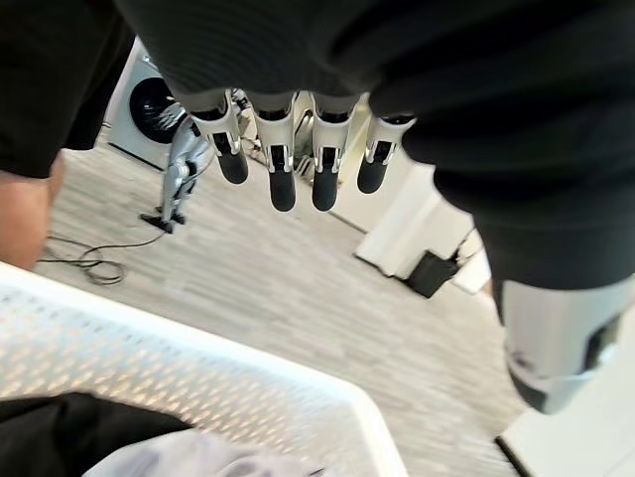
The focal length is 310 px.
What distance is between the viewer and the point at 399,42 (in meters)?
0.06

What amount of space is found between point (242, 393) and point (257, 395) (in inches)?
0.53

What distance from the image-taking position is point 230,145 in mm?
160

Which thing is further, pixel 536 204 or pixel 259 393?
pixel 259 393

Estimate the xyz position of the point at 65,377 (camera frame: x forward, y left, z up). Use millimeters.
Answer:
(224, 186, -87)

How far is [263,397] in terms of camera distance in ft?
0.91

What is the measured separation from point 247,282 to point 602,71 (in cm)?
168.2

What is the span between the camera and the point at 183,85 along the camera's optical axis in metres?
0.10

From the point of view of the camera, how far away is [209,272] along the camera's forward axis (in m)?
1.57

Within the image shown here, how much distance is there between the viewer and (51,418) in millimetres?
180

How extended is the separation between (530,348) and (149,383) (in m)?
0.26

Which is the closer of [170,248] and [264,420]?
[264,420]

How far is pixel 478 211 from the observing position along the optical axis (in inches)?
3.37

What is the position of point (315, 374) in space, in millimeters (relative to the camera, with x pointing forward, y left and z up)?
(303, 9, -115)

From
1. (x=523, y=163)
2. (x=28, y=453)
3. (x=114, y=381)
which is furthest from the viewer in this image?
(x=114, y=381)

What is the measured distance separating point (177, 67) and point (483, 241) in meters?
0.10

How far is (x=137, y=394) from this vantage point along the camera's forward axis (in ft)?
0.79

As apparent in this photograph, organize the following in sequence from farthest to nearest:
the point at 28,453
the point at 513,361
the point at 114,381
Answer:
1. the point at 114,381
2. the point at 28,453
3. the point at 513,361

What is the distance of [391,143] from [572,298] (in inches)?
4.05

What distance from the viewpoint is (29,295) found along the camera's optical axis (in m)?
0.22

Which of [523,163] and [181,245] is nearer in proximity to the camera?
[523,163]

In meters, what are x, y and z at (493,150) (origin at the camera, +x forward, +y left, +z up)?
(0.070, -0.038, 0.024)

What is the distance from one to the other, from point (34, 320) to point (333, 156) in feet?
0.78
